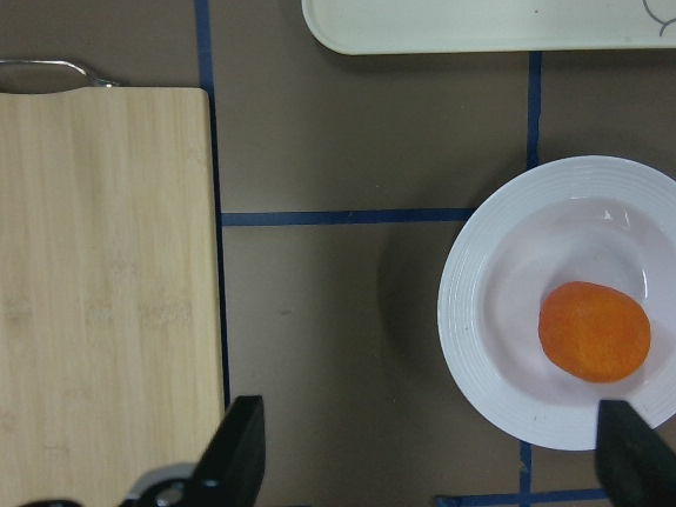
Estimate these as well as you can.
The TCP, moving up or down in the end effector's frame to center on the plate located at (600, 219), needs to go 0.035 m up.
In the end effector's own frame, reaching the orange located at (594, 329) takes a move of 0.130 m right, 0.035 m down and 0.204 m forward.
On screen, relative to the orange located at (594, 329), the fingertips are lower.
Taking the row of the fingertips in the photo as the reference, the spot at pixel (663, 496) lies below it.
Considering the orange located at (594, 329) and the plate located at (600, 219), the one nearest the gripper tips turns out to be the orange.
